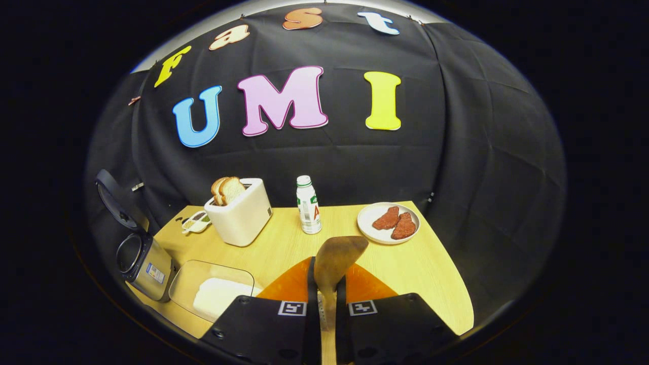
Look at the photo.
**Question:** How far does the white bottle at (308, 205) lie from the point of view of this shot? Use inches. Tell me briefly.
**Answer:** The white bottle at (308, 205) sits 17.8 inches from the camera.

**Question:** How much further from the lens than the wooden spoon at (337, 256) is the small seasoning dish at (195, 221)? Use inches. Use a full sentence.
**Answer:** The small seasoning dish at (195, 221) sits deeper in the scene than the wooden spoon at (337, 256), by 16.9 inches.

**Question:** Which one is deeper in the image, the point at (396, 240) or the point at (300, 156)? Use a full sentence.
**Answer:** From the camera's viewpoint, the farther of the point at (300, 156) and the point at (396, 240) is the point at (300, 156).

**Question:** The point at (196, 252) vs the point at (239, 133): is the first one farther from the camera?
**Answer:** No.

**Question:** depth from camera for the point at (284, 158)
Use inches. Use a full sentence.
**Answer:** The point at (284, 158) lies at roughly 26.1 inches from the camera.

**Question:** Range to the point at (240, 112)? Use inches. Tell me briefly.
**Answer:** The point at (240, 112) is at a depth of 21.8 inches.

